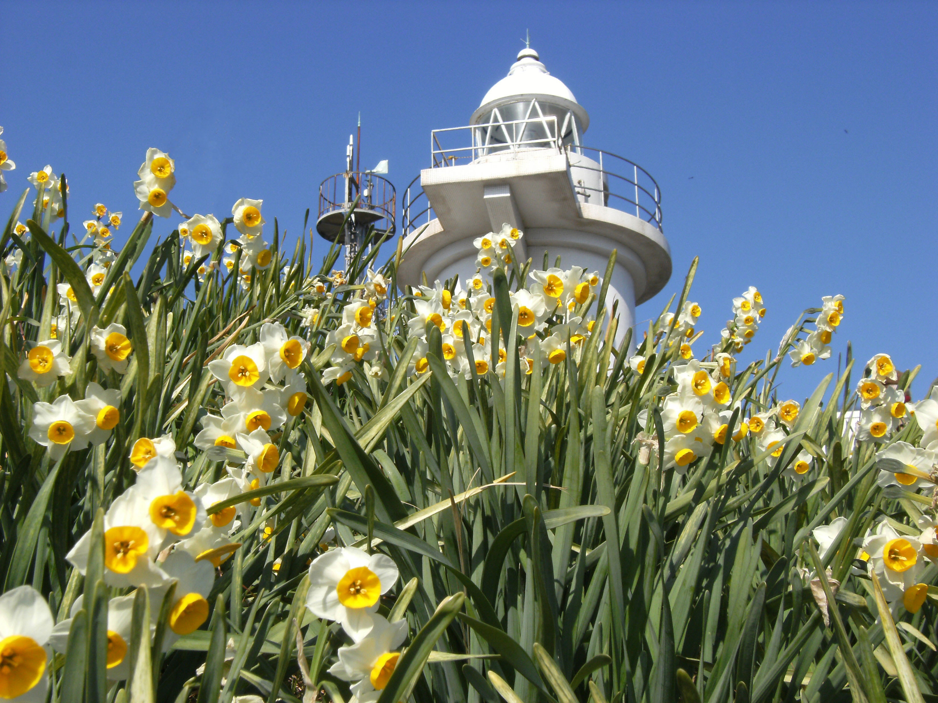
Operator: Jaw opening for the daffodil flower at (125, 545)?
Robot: 3.5 cm.
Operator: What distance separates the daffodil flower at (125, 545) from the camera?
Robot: 31.3 cm.
